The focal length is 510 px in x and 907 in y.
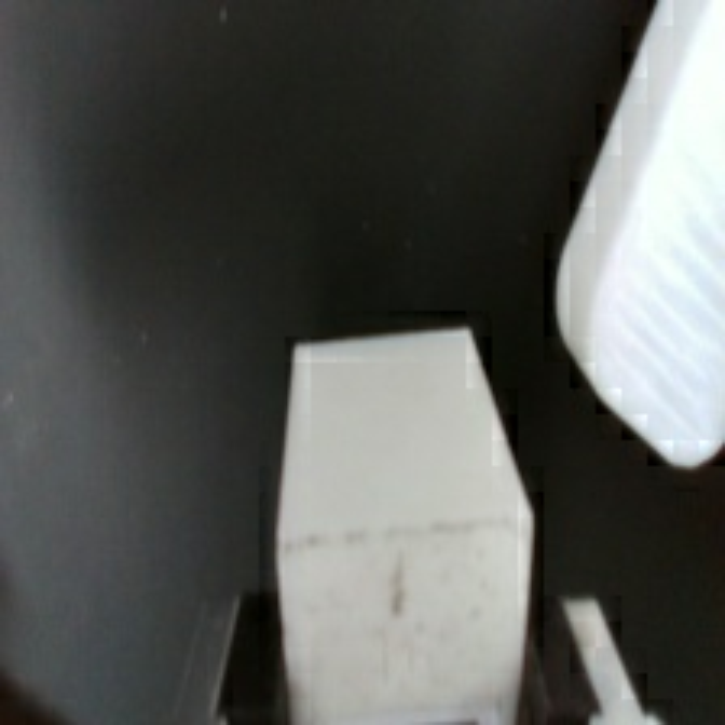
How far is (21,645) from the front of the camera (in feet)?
0.39

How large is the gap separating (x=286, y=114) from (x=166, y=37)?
2.2 centimetres

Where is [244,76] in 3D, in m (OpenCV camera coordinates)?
(-0.023, -0.029, 0.096)

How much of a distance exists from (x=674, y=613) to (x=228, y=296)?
0.410 ft

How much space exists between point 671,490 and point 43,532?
0.15m

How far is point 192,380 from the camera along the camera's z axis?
10.8 cm

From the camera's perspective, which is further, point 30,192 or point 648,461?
point 648,461

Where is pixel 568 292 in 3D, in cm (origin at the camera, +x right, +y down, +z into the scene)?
(3.9, -0.7, 9.9)

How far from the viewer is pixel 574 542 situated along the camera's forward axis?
0.13 m

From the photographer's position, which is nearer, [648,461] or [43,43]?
[43,43]

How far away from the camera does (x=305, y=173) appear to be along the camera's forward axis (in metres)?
0.10

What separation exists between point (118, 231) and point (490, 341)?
0.08 meters

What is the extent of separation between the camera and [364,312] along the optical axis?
109mm

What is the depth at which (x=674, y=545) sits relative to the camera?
13.3cm

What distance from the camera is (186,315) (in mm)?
105

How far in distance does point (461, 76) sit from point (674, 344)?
0.05 m

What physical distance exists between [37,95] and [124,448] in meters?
0.04

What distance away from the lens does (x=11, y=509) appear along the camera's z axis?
11.0cm

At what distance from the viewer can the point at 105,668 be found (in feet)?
0.40

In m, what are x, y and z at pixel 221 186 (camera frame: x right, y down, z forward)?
(-0.028, -0.019, 0.100)

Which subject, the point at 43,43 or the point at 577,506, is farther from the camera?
the point at 577,506
